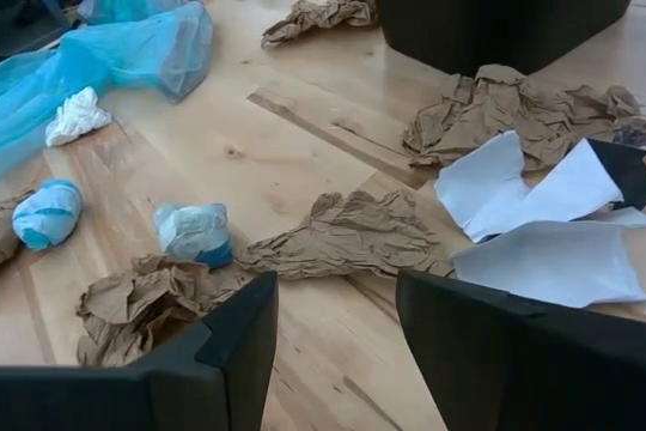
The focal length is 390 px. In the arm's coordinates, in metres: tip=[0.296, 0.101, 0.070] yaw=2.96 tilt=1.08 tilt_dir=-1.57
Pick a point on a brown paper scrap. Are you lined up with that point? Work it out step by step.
Brown paper scrap: pixel (361, 234)
Spot straight below the gripper: (387, 374)
Offset right in the picture ≈ -0.002 m
Offset up in the picture ≈ 0.073 m
Picture right, in the arm's axes = (cos(yaw), sin(yaw)) = (cos(2.96), sin(2.96)) = (-0.984, 0.181)
Picture up, in the arm's axes = (-sin(yaw), cos(yaw)) = (-0.181, -0.984)
Move = offset right * picture right + offset up * picture up = -0.002 * (-0.984, 0.181) + 0.073 * (-0.181, -0.984) = (-0.011, -0.072) m
Target = tip + move = (0.296, 0.101) + (-0.011, -0.072) = (0.285, 0.029) m
Distance to move = sqrt((-0.011)^2 + (-0.072)^2) = 0.073 m
Lined up (within 0.02 m)? 0.073 >= 0.02, so no
